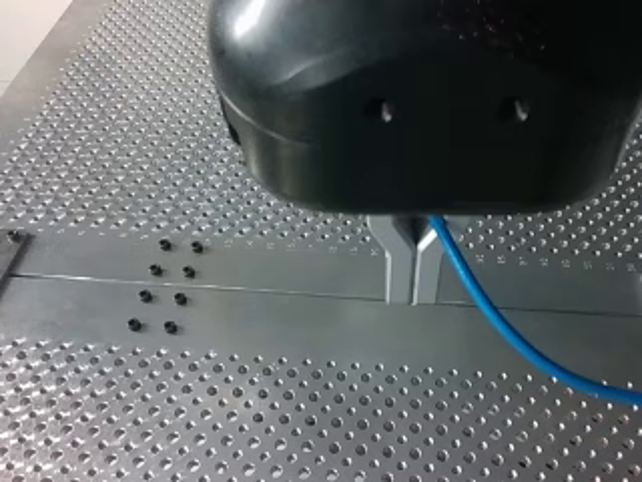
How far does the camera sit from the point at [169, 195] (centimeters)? 63.4 centimeters
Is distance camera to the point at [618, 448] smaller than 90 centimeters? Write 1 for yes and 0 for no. 1
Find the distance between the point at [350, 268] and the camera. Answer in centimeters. 56.2 centimeters
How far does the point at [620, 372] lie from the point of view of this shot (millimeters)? 479 millimeters
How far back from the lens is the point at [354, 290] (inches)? 21.5 inches
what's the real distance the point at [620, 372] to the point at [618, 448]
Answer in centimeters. 6.8 centimeters
